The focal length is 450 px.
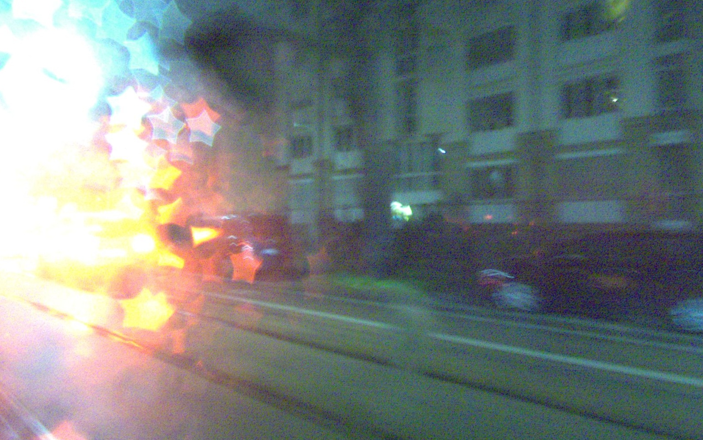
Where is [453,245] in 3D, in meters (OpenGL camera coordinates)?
(3.33, -0.82, -14.87)

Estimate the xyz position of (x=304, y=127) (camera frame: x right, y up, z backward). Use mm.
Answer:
(-2845, 5425, -26863)

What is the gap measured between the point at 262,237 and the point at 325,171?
1285cm

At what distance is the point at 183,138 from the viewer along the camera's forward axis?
1425 inches

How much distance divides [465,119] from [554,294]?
13888mm

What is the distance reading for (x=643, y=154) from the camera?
15999 millimetres

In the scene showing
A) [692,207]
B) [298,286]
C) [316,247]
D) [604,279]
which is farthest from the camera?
[316,247]

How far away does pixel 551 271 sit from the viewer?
25.0 feet

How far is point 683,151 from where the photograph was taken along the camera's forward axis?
1592 centimetres

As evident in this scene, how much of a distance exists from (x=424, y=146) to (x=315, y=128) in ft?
21.8

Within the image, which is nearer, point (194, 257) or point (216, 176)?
point (194, 257)

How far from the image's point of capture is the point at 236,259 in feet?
43.4

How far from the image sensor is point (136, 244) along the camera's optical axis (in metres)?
11.9

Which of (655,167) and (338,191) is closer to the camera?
(655,167)

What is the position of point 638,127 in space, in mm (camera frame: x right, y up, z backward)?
(10073, 3147, -16098)

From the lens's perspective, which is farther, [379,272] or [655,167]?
[655,167]

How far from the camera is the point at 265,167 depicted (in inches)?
1471

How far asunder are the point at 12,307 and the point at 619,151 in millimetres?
18358

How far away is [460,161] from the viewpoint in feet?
67.0

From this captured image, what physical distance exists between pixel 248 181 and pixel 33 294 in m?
26.8

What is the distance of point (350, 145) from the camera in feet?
97.7

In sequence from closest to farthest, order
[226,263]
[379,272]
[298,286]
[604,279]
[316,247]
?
[604,279], [379,272], [298,286], [226,263], [316,247]

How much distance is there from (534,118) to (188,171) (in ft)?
88.1
